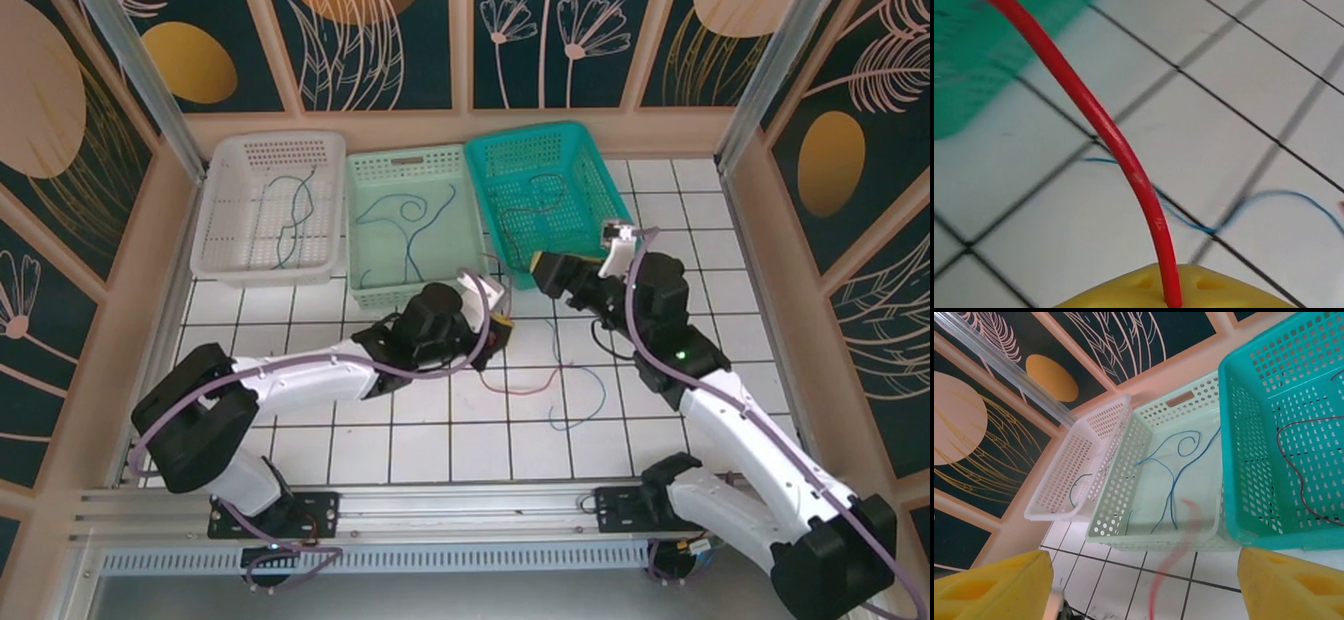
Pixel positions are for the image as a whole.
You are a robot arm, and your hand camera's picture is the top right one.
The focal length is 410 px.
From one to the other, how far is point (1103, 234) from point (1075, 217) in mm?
19

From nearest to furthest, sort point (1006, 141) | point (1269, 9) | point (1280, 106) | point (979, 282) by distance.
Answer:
point (979, 282) < point (1006, 141) < point (1280, 106) < point (1269, 9)

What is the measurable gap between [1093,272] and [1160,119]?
119 mm

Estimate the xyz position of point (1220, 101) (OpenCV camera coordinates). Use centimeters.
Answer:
(6.6, -4.2, 32.0)

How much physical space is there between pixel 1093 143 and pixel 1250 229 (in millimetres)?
118

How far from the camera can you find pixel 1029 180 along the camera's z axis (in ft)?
0.827

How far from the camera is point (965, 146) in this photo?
0.838 feet

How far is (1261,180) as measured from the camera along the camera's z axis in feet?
0.939

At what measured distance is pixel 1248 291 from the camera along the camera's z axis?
76 millimetres

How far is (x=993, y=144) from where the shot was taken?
0.260 meters

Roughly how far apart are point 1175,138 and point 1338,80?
18.6 centimetres

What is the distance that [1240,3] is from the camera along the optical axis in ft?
1.298

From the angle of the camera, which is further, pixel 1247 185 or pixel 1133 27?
pixel 1133 27

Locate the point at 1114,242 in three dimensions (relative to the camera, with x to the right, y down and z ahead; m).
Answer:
(-0.014, 0.052, 0.242)

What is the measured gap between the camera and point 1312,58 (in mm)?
374

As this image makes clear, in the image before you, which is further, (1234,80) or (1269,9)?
(1269,9)

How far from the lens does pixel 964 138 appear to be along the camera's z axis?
25.8cm
